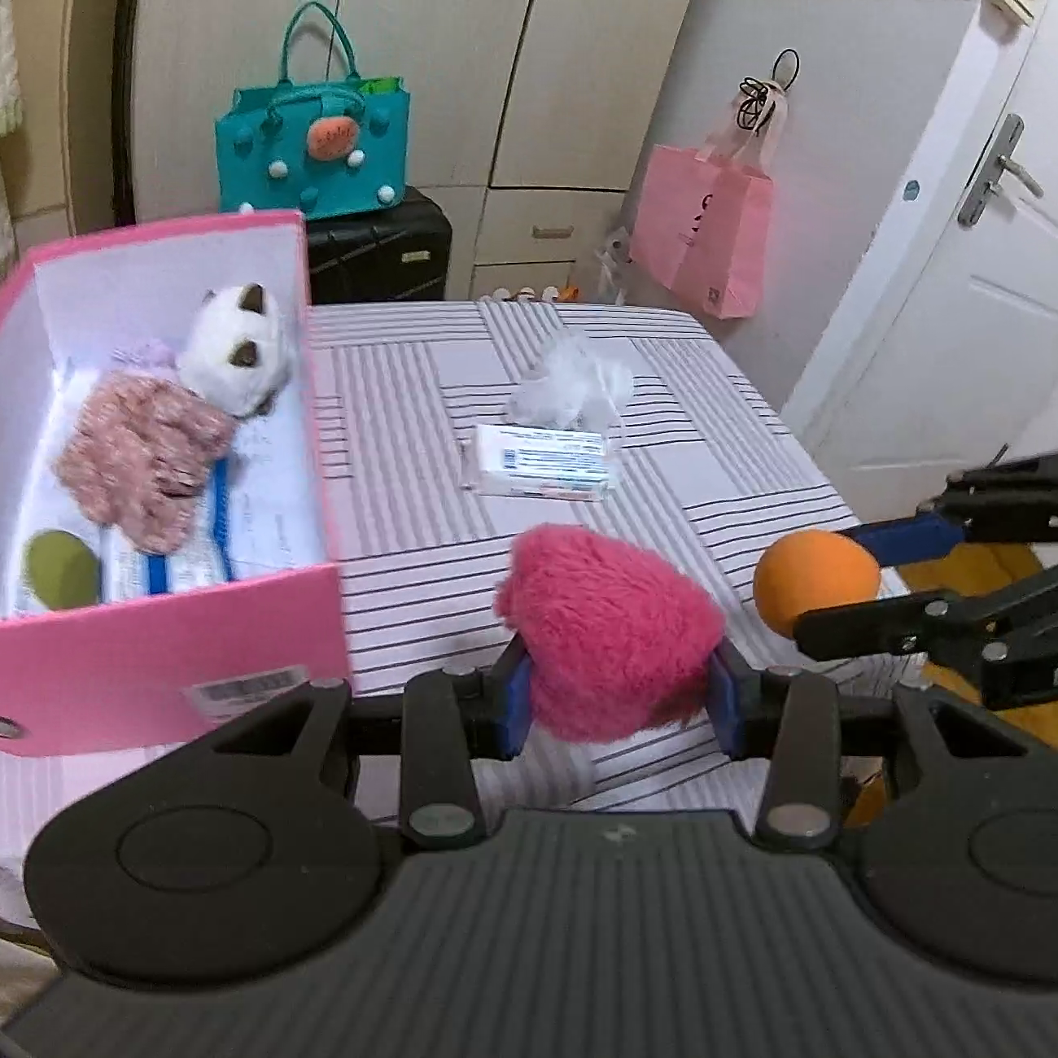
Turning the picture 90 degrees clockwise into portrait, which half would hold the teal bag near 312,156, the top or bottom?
top
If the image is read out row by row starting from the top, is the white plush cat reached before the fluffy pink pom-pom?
yes
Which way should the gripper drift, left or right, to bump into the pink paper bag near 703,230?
right
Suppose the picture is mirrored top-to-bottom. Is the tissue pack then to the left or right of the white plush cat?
right
